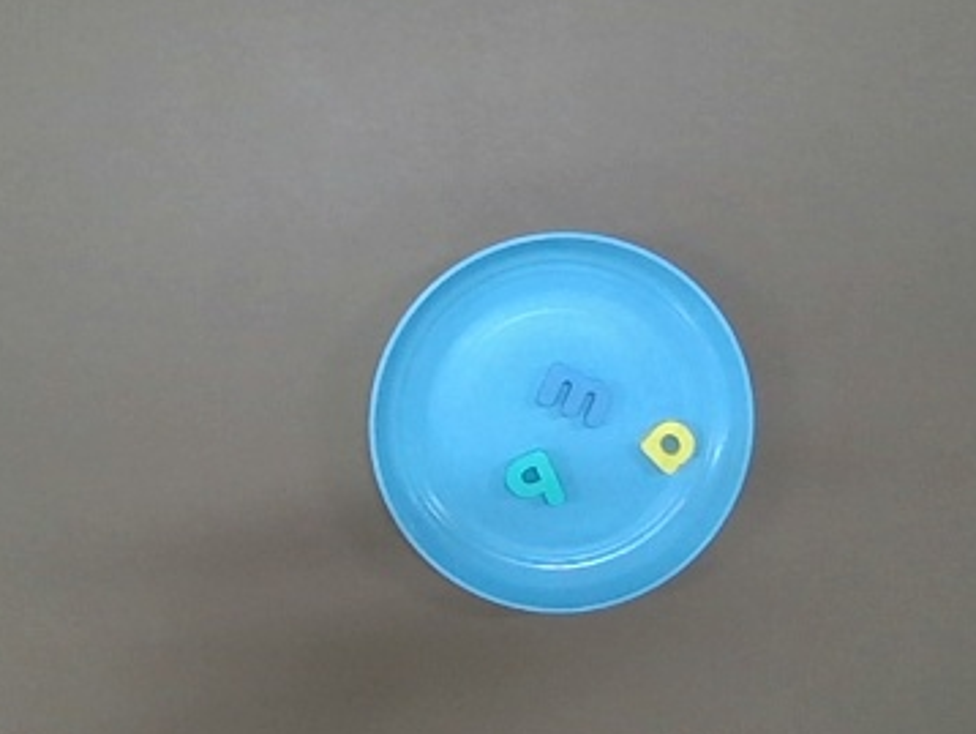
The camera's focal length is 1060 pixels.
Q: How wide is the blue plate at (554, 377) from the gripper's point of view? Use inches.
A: ~7.7 in
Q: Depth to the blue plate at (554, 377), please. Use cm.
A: ~55.6 cm
